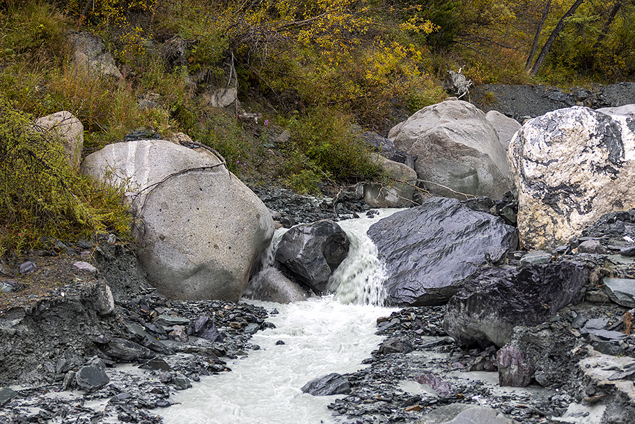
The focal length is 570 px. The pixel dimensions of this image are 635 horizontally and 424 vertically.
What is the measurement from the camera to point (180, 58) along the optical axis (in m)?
10.4

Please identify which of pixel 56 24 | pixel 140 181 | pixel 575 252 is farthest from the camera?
pixel 56 24

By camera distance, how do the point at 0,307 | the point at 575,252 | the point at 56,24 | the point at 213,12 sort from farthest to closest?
1. the point at 213,12
2. the point at 56,24
3. the point at 575,252
4. the point at 0,307

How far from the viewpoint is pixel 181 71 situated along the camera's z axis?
10135 mm

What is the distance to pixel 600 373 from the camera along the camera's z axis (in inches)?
151

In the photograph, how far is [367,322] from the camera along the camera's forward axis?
21.7 feet

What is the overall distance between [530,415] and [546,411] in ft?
0.43

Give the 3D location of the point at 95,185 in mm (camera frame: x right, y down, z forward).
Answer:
(-2583, -319, 6803)

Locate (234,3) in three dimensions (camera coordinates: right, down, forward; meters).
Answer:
(-1.66, -4.18, 11.36)

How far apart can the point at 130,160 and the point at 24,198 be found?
1.54 metres

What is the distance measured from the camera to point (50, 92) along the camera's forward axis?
781 centimetres

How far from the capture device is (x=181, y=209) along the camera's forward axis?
6976mm

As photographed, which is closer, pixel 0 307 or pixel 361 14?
pixel 0 307

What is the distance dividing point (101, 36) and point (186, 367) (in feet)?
22.1

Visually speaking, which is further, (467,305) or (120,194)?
(120,194)

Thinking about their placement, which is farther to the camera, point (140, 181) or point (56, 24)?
point (56, 24)

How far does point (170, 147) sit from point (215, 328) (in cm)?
262

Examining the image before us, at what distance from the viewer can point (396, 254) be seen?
7.78 metres

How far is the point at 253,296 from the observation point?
7.37 m

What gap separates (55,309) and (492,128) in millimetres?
9750

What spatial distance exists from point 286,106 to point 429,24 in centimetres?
391

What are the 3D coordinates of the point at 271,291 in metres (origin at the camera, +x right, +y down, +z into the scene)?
(-0.57, 1.01, 7.33)

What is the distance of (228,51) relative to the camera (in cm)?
1091
